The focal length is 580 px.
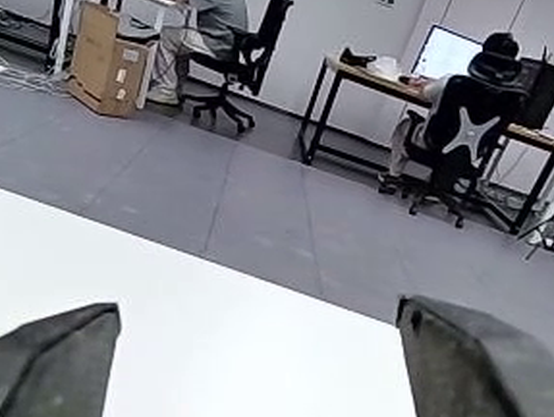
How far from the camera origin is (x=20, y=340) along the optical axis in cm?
7.4

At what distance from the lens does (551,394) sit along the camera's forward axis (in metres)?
0.064

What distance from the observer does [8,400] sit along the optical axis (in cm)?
6.3

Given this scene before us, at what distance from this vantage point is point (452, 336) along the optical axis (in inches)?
3.00

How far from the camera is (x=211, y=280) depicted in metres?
0.404

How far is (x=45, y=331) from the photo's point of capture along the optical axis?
0.078 m

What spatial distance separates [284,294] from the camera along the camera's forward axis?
0.416m
